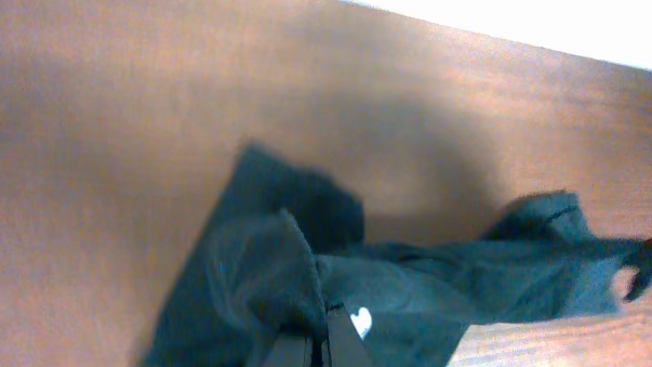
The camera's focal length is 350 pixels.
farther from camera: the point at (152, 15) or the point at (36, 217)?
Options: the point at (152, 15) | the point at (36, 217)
the point at (152, 15)

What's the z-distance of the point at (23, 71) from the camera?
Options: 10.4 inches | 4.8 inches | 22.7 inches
10.4 inches

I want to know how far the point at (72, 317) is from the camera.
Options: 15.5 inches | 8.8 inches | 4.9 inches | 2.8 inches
8.8 inches

